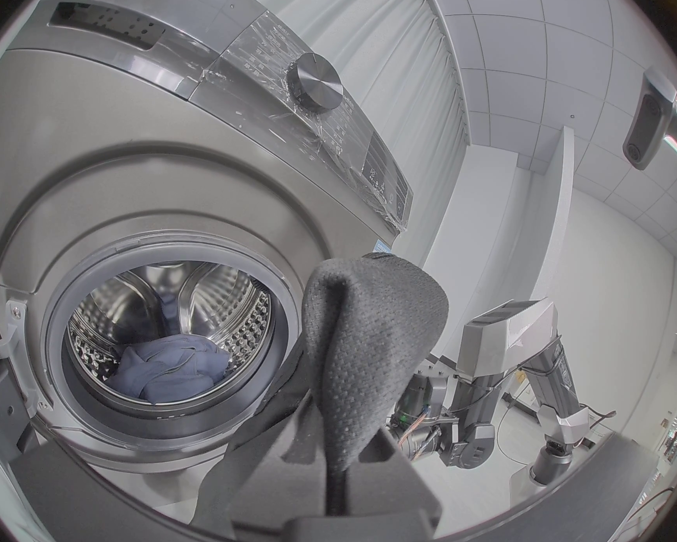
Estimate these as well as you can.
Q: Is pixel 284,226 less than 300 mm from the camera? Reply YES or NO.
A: YES
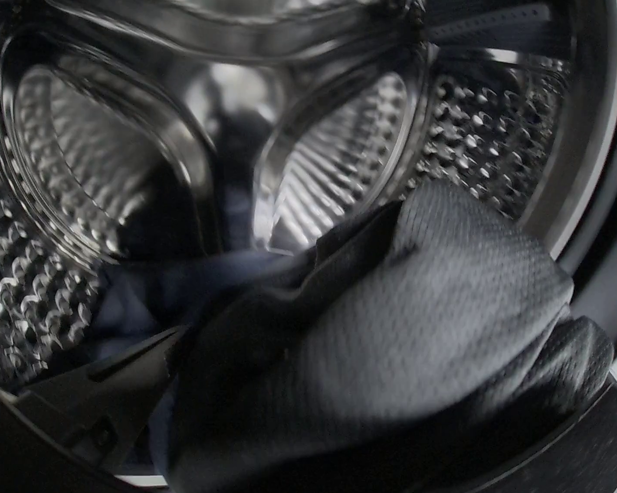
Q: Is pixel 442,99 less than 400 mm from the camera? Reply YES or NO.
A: YES
